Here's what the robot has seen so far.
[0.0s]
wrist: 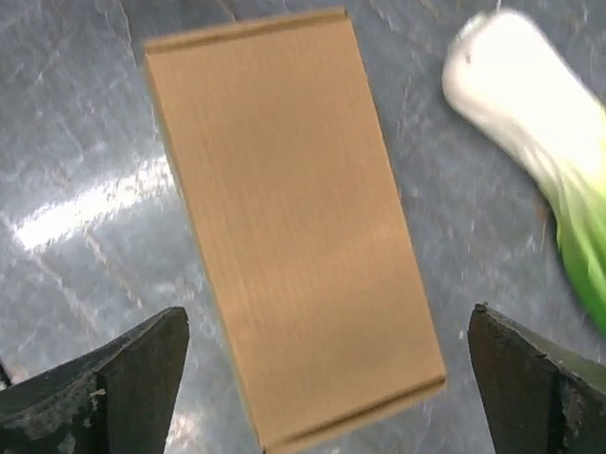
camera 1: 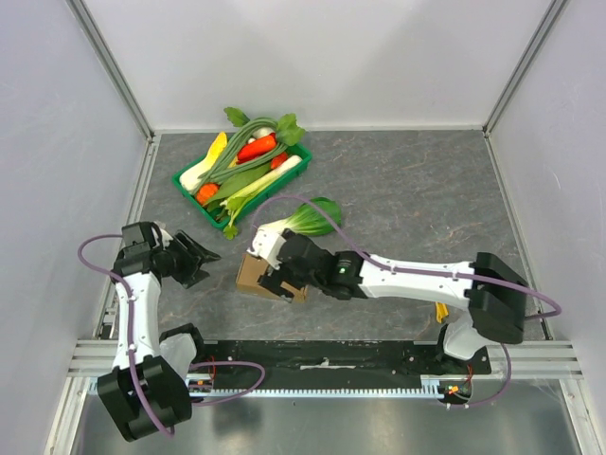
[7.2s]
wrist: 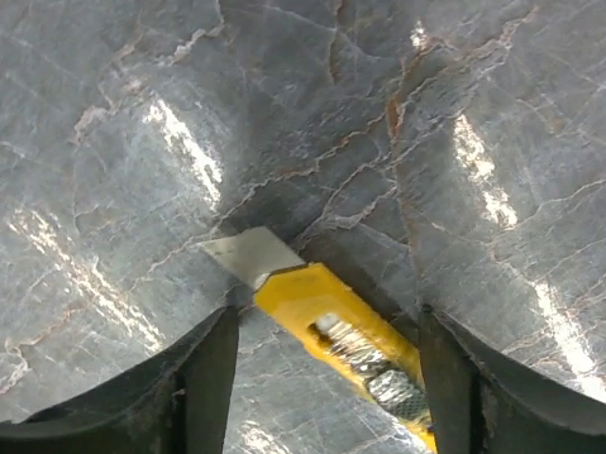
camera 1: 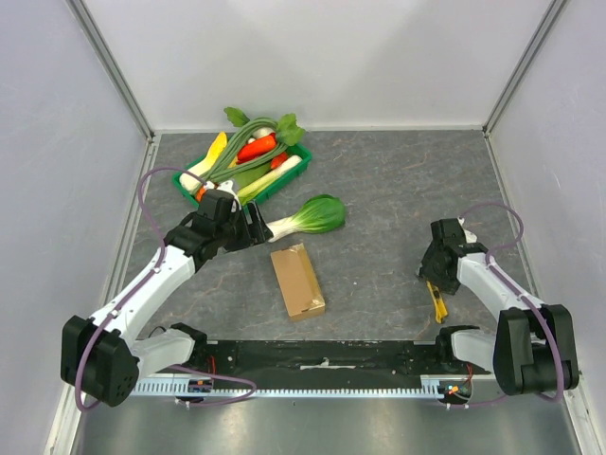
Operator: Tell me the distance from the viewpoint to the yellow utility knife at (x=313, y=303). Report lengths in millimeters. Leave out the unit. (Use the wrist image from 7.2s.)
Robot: 134
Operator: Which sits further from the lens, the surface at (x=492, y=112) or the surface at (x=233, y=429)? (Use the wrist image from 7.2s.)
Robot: surface at (x=233, y=429)
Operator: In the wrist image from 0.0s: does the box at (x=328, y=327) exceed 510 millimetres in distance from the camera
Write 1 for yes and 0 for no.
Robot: 0
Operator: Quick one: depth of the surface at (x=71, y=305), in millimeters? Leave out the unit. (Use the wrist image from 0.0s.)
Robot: 250
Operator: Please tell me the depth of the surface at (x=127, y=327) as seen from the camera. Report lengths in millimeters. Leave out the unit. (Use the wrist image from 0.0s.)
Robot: 253
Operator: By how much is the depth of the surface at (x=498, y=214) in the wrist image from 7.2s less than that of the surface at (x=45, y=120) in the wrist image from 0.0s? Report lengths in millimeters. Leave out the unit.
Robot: 123
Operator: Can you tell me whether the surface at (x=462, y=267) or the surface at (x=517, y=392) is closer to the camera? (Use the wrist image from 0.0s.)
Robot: surface at (x=517, y=392)
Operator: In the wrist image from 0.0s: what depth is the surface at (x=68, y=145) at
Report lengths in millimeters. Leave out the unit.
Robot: 255
